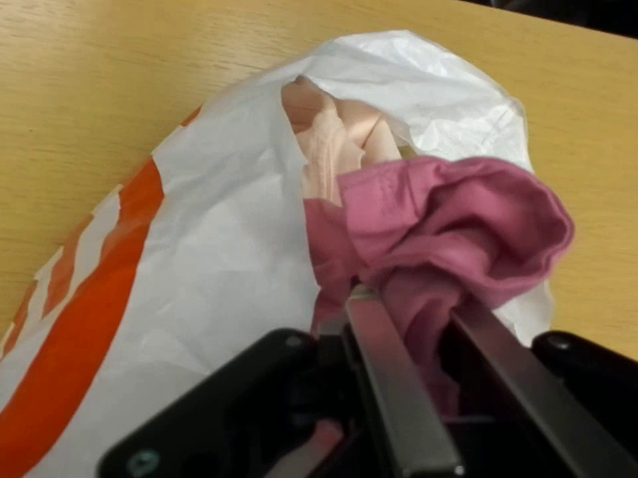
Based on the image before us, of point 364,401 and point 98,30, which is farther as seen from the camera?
point 98,30

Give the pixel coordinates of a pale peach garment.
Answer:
(332,146)

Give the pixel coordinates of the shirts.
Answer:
(462, 226)

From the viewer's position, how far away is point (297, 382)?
0.369ft

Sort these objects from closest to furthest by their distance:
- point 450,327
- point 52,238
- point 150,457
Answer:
point 150,457
point 450,327
point 52,238

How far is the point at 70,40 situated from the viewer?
0.30m

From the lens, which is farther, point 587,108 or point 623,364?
point 587,108

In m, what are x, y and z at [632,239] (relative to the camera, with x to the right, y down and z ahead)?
(0.291, 0.000, 0.462)

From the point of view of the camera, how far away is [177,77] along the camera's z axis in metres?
0.32

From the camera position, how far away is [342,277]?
0.17 metres

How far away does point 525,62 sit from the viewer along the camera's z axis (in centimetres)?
41.7

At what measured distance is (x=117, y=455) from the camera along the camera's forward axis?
0.08 meters

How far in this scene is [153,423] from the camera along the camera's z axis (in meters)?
0.09

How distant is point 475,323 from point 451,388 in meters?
0.03

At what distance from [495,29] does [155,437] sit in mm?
421

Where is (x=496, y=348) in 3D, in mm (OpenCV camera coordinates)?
(40, 25, 112)

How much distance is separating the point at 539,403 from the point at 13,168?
0.31 meters

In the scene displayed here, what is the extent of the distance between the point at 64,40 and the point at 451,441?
0.32 m

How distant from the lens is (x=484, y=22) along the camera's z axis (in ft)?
1.32
